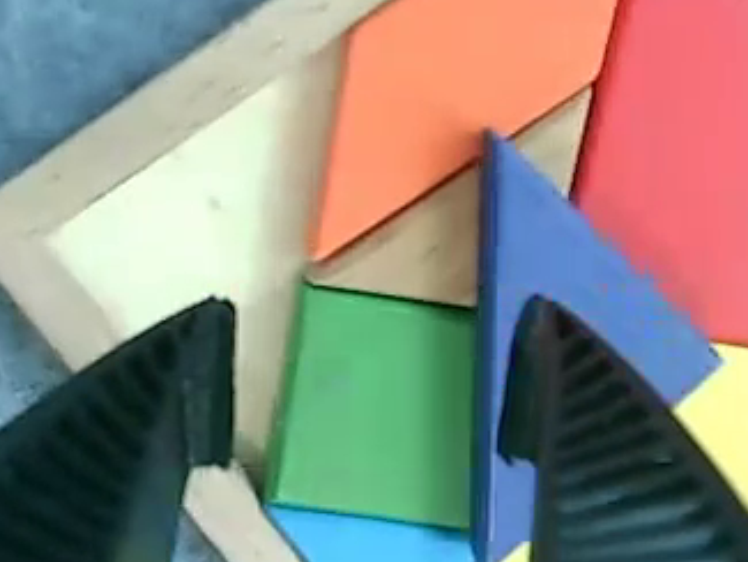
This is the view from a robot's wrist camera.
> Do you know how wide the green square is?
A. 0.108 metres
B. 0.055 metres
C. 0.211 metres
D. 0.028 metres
D. 0.028 metres
